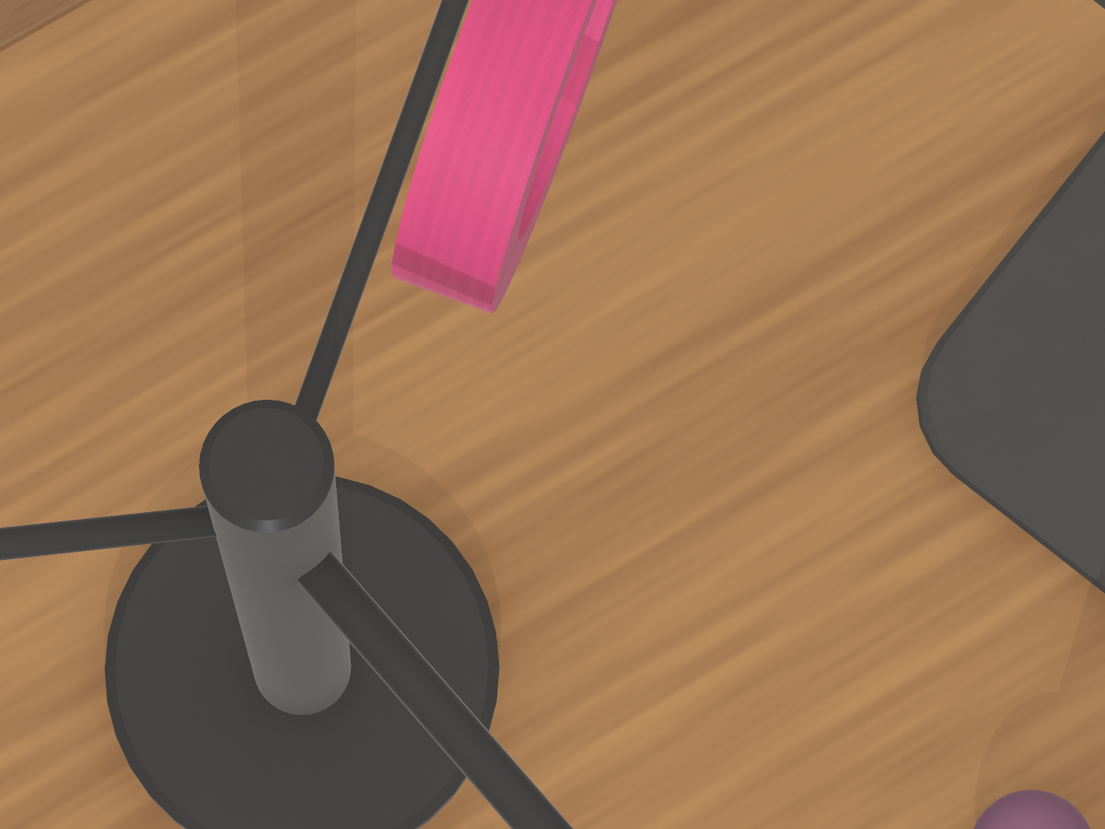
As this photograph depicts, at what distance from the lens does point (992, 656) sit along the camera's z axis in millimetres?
1069

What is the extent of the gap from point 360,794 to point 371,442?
0.10 metres

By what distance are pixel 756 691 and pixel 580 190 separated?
0.479 feet

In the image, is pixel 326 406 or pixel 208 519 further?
pixel 326 406

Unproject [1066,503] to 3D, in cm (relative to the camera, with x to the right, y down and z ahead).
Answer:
(13.9, 2.4, 106.7)

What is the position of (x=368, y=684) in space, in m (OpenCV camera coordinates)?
(-0.049, 0.071, 1.046)

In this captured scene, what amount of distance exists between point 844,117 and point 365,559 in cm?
18.3

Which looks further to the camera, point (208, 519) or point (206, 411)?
point (206, 411)

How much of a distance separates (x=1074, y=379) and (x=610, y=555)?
0.14 metres

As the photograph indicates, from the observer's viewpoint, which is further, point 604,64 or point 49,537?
point 604,64

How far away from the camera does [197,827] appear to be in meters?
1.04

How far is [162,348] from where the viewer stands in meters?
1.08

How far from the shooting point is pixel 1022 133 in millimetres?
1097

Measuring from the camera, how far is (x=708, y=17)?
110.0cm

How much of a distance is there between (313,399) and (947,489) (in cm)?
32.1

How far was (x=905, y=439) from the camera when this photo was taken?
107.9cm

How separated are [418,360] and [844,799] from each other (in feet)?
0.54

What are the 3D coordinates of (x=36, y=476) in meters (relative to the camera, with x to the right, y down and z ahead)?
(-0.139, 0.017, 1.068)

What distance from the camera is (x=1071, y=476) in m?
1.07

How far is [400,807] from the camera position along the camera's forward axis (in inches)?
40.97

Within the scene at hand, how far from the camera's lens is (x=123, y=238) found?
3.548ft
